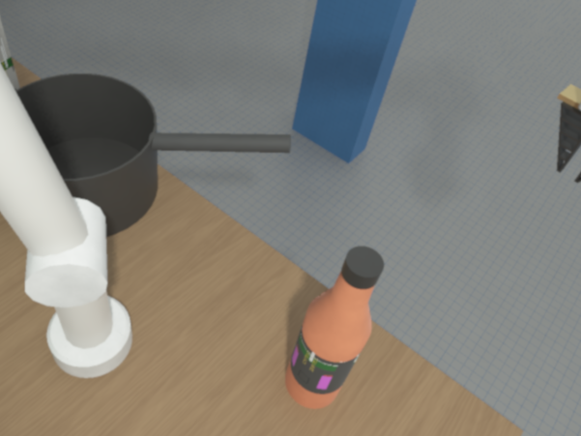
* **further back: the bottle at (334, 332) or the pot at (111, 135):** the pot
* **further back: the spot at (117, 235) or the spot at (562, 192):** the spot at (562, 192)
* **further back: the spot at (383, 243) or the spot at (270, 75):** the spot at (270, 75)
* **further back: the spot at (70, 292) or the spot at (100, 357):** the spot at (100, 357)
* **lens-to-spot at (370, 225) distance:** 1657 mm
* **line length the pot at (111, 135) to the spot at (117, 235):** 179 mm
* **distance the bottle at (334, 332) to the spot at (100, 357):** 249 mm
